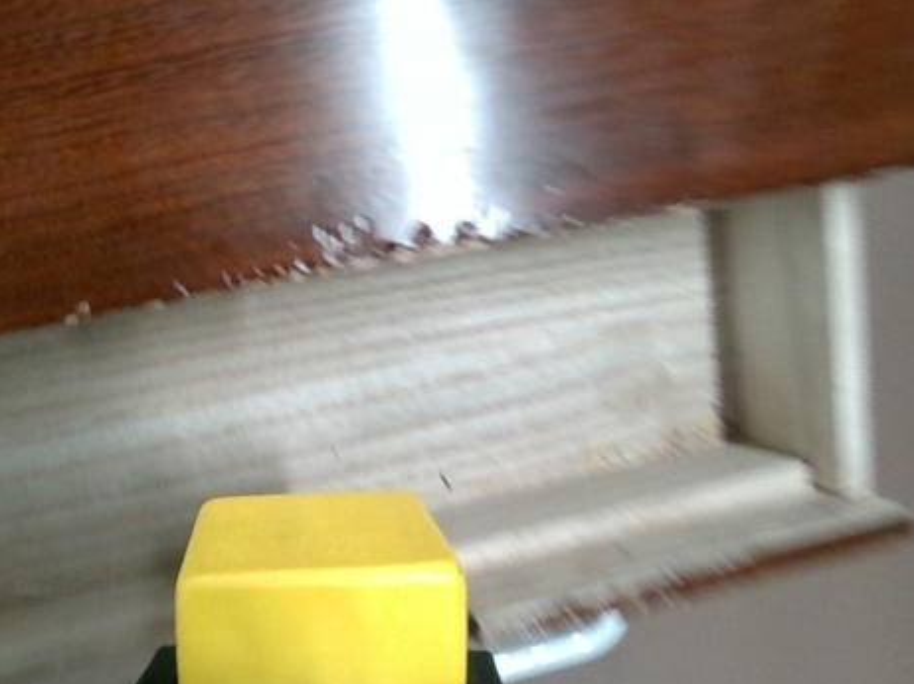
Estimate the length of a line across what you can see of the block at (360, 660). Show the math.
True size ≈ 5.0 cm
Opposite edges: (178, 671), (465, 655)
Apparent size = √((465 - 178)² + (671 - 655)²) = 287 px
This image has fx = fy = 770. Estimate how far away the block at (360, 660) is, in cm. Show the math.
Distance = focal length · true size / apparent size = 770 · 5.0 / 287 = 13.4 cm
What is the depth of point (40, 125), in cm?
15.6
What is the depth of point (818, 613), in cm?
46.0
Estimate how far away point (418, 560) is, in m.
0.137
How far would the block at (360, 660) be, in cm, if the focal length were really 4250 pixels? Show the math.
Distance = focal length · true size / apparent size = 4250 · 5.0 / 287 = 74.0 cm
